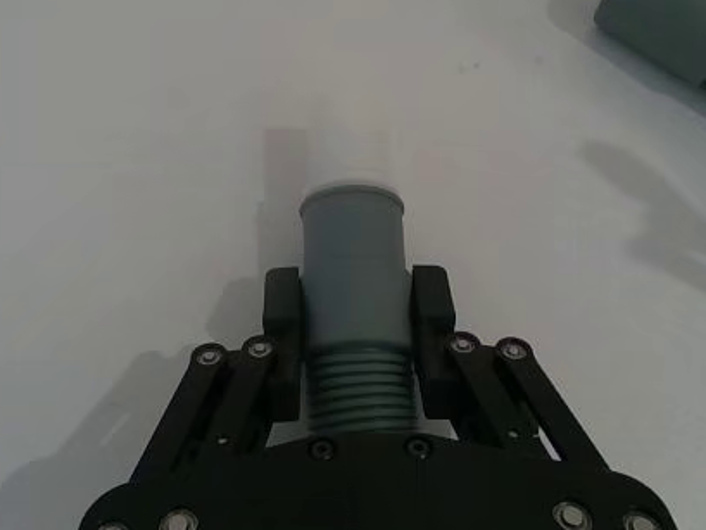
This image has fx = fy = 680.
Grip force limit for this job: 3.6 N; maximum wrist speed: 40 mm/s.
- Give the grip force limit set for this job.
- 3.6 N
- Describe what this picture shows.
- A black two-jaw gripper is positioned around a grey-green cylindrical part with a ribbed section, over a plain pale surface, with part of another grey-green object at the top right.
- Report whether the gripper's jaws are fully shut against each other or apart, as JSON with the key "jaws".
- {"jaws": "apart"}
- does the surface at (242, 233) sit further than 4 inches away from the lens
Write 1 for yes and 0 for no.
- 1
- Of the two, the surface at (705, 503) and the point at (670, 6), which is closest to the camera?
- The surface at (705, 503).
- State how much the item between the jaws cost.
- Can't tell from the photo.
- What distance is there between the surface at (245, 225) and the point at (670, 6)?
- 4.8 inches.
